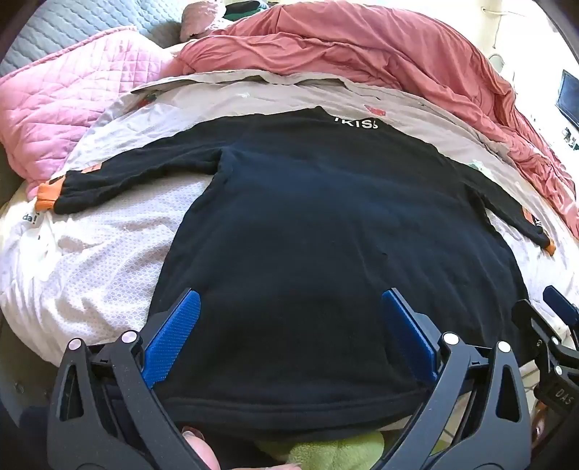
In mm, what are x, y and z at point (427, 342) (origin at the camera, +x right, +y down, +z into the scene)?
(52, 42, 65)

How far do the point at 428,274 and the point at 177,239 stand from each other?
8.82 inches

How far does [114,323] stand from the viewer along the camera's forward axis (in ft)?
0.400

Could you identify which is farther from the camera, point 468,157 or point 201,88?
point 201,88

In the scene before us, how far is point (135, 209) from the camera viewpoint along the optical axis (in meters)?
0.208

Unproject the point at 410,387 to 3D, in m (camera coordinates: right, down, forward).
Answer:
(0.089, 0.115, 0.115)

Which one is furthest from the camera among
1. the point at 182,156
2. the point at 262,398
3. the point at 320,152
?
the point at 320,152

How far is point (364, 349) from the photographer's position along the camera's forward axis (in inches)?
5.30

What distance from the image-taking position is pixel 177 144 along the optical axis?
29.7 cm

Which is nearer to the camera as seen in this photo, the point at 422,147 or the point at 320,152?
the point at 320,152

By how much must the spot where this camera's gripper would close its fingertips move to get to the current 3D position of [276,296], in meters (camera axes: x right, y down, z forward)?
(-0.009, 0.012, 0.024)

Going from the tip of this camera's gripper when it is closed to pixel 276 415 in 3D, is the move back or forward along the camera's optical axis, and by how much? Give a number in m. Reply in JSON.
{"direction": "back", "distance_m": 0.028}

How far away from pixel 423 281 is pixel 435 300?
0.021m

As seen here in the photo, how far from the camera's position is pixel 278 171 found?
252 mm

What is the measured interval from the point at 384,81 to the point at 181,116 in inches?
24.75

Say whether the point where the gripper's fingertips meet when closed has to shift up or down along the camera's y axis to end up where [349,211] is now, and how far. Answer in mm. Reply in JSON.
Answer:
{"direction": "up", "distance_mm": 54}

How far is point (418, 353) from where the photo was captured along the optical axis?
0.221ft

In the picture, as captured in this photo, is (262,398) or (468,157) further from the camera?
(468,157)

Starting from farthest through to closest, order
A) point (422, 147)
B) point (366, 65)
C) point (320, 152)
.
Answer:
1. point (366, 65)
2. point (422, 147)
3. point (320, 152)

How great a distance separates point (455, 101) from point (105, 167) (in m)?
0.913

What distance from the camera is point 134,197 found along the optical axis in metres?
0.221

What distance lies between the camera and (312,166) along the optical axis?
270mm

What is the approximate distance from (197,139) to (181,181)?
10.0 cm

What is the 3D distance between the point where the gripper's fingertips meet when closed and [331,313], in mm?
44

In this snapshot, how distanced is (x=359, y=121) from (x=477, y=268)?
330 mm

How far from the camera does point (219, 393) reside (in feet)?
0.365

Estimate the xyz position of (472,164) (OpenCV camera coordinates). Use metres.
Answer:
(0.426, -0.154, 0.369)
